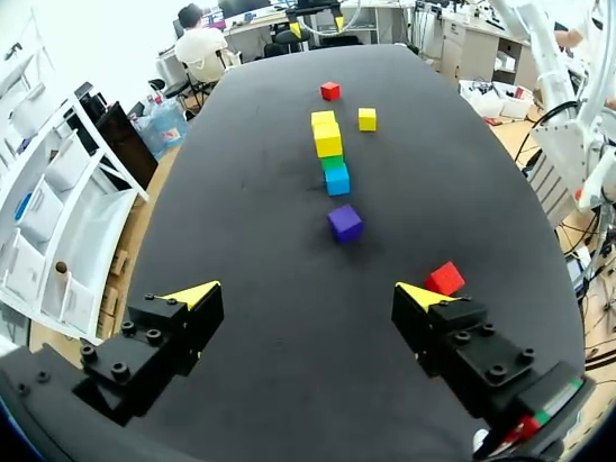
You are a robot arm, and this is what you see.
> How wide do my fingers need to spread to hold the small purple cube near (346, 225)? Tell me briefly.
Something like 34 mm.
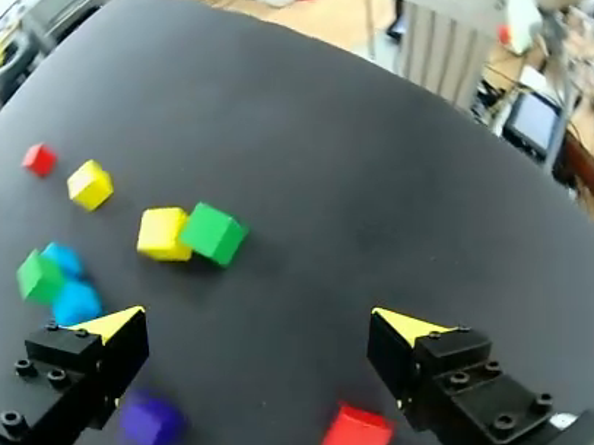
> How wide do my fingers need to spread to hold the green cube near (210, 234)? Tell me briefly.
Something like 38 mm.
